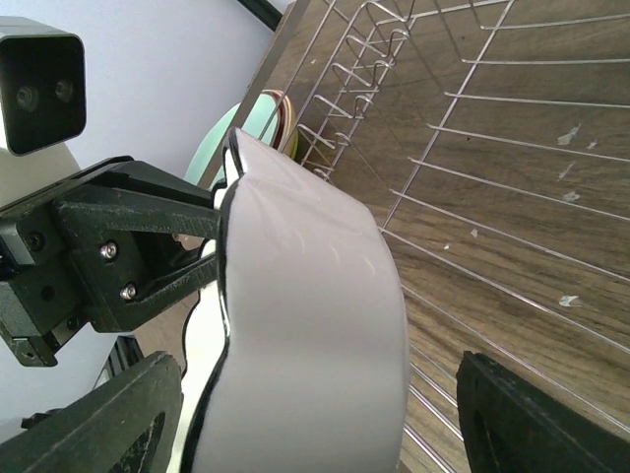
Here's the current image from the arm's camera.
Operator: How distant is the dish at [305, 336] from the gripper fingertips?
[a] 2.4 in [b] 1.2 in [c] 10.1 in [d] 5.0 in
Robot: b
